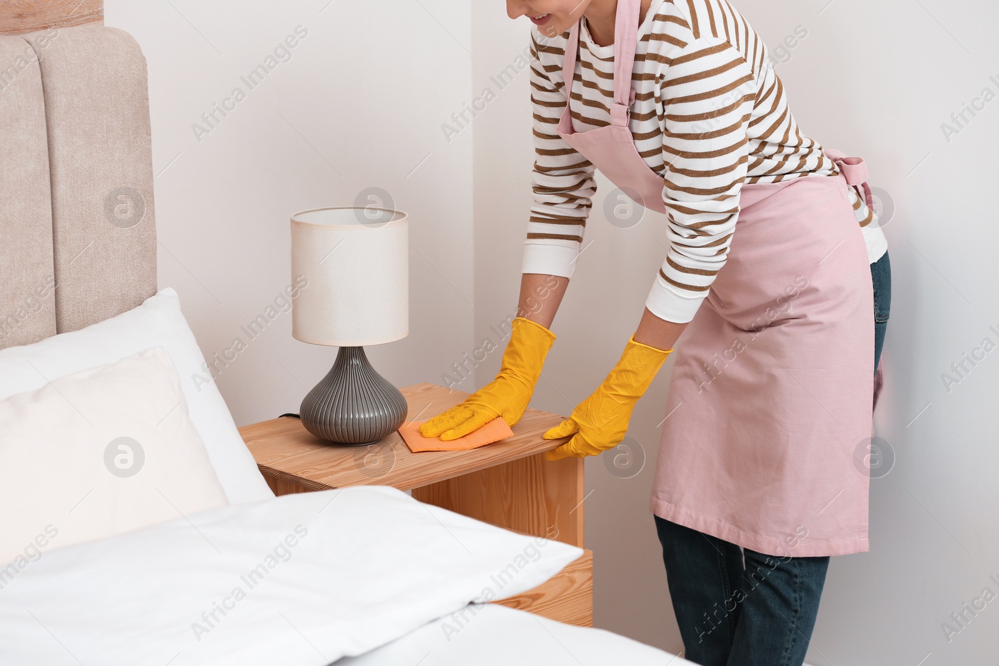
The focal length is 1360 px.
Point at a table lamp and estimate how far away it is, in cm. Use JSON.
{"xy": [352, 314], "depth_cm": 193.8}
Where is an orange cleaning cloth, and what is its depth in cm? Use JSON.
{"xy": [454, 444], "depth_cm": 199.5}
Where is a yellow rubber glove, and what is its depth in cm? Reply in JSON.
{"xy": [501, 387], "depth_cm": 207.2}
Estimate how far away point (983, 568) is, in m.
2.073
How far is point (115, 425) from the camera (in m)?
1.593
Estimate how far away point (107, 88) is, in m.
1.863
